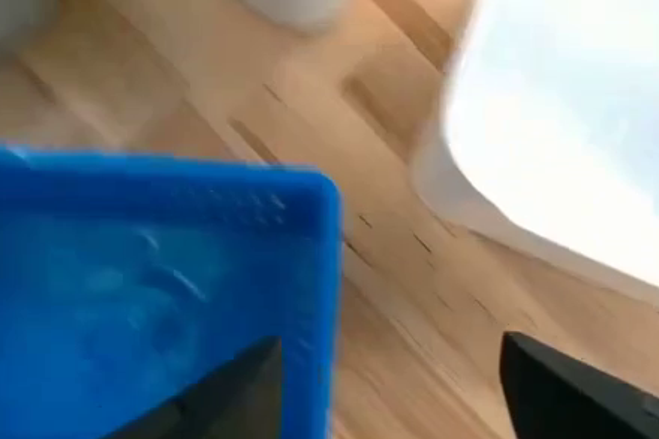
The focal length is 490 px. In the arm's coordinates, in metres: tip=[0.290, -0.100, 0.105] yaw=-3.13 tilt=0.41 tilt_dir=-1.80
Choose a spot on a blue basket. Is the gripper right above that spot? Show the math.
Blue basket: at (30, 343)
Spot straight below the gripper: (347, 319)
Gap right in the image ≈ -0.139 m
Gap up in the image ≈ -0.010 m
Image right, in the arm's axes = (cos(yaw), sin(yaw)) = (cos(-3.13), sin(-3.13)) = (-1.000, -0.012)
Image up, in the arm's axes = (-sin(yaw), cos(yaw)) = (0.012, -1.000)
Move = gap right × image right + gap up × image up = -0.139 × (-1.000, -0.012) + (-0.010) × (0.012, -1.000) = (0.139, 0.012) m
New position = tip + move = (0.290, -0.100) + (0.139, 0.012) = (0.429, -0.088) m
Distance to move = √(0.139² + 0.012²) = 0.140 m
Lined up (within 0.02 m)? 0.140 ≥ 0.02, so no
